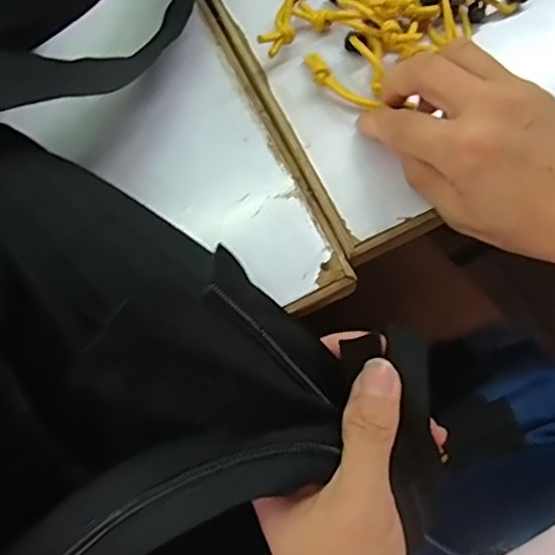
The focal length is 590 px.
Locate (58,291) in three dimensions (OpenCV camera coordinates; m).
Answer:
(-0.084, 0.004, 0.238)

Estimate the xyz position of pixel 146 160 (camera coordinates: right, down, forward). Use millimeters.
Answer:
(-66, -60, 302)

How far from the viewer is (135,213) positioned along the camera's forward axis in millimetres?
272

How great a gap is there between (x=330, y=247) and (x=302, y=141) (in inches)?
2.29

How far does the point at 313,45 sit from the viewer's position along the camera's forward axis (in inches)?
12.35

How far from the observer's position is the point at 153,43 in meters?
0.32

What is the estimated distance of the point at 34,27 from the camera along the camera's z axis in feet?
0.87

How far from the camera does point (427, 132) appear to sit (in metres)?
0.24

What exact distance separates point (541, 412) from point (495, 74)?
0.26 metres

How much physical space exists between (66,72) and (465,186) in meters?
0.19

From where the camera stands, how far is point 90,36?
1.091 ft

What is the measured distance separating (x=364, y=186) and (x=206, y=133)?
3.50 inches

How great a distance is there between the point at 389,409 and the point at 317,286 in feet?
0.24

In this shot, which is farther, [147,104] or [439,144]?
[147,104]

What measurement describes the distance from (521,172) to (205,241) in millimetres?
147

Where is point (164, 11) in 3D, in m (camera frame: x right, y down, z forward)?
(-0.064, -0.153, 0.330)

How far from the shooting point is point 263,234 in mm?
289

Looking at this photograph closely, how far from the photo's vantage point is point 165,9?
1.082ft

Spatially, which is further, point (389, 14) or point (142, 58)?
point (142, 58)

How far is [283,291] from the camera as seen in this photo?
0.28 metres

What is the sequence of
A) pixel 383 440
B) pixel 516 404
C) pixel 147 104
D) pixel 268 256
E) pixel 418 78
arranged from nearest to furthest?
pixel 383 440 → pixel 418 78 → pixel 268 256 → pixel 147 104 → pixel 516 404

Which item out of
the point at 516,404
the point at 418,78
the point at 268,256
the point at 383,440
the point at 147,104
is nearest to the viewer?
the point at 383,440
